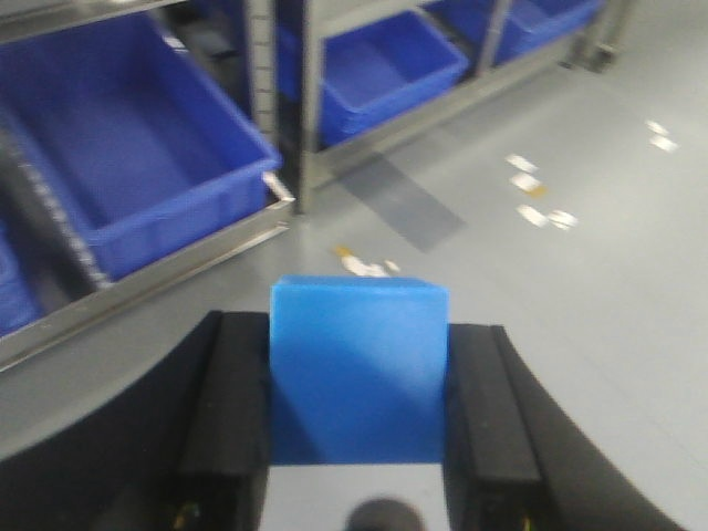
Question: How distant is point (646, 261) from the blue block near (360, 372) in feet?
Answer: About 5.1 feet

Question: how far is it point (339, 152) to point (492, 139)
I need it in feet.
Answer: About 2.0 feet

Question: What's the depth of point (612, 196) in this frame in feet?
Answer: About 5.2 feet

